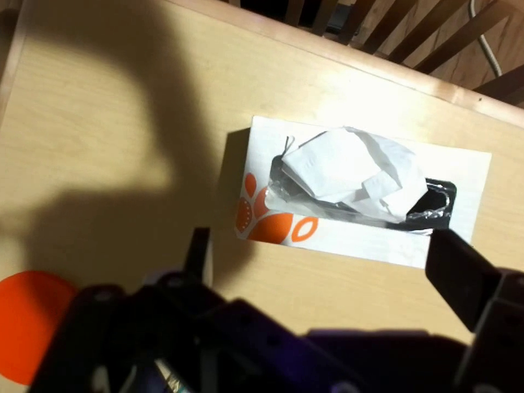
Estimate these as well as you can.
Question: need width of the white tissue
Answer: approx. 6.4 centimeters

Question: Report the longest visible dimension of the white tissue.
Answer: approx. 12.2 centimeters

Question: Tell me the distance from the viewpoint to the white tissue.
Answer: approx. 34.2 centimeters

